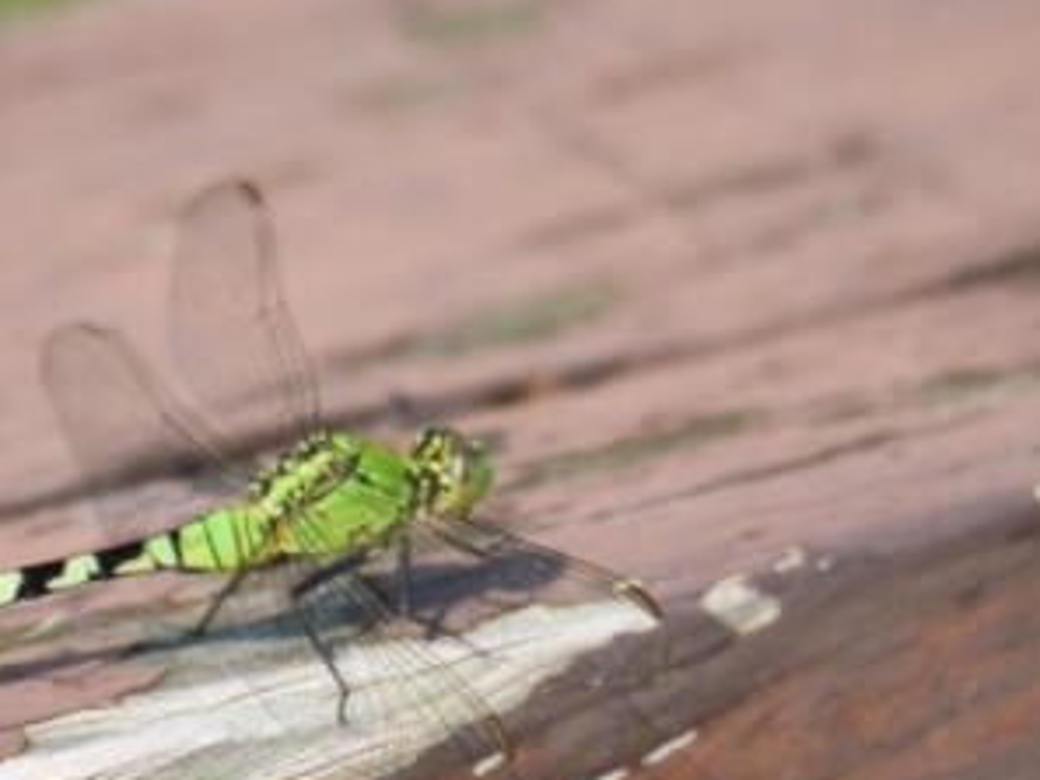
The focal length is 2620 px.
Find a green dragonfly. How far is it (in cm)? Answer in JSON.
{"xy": [250, 505], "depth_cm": 19.8}
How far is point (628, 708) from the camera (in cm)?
14.7
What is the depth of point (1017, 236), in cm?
19.9
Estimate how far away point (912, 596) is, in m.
0.15
